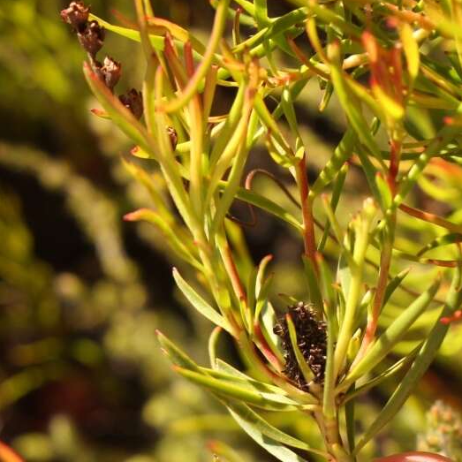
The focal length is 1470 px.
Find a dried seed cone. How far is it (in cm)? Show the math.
Pixel: (304, 342)
Edges: (300, 302), (306, 385)
Size in pixels = √((306 − 300)² + (385 − 302)²) = 83 px
True size ≈ 1.5 cm
Depth = focal length × true size ÷ size in pixels = 1470 × 1.5 ÷ 83 = 26.6 cm
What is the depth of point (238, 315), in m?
0.26
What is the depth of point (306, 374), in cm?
25.9
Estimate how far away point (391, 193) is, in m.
0.24
